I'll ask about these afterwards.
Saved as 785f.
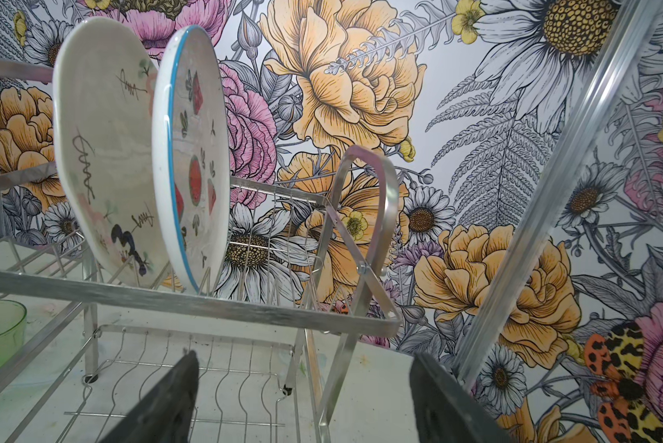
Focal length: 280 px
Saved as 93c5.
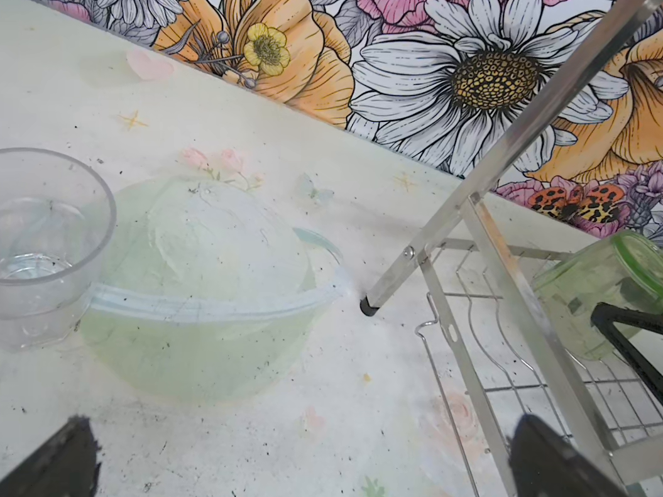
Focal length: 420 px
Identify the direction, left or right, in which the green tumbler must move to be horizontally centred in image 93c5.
left
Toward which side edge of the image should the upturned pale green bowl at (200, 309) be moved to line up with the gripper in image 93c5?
right
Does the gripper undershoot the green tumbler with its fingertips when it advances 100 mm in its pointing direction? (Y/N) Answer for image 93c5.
Y
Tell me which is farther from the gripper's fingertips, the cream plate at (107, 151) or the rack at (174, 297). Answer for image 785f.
the cream plate
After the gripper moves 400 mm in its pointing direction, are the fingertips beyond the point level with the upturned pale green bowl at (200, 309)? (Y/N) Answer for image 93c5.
Y
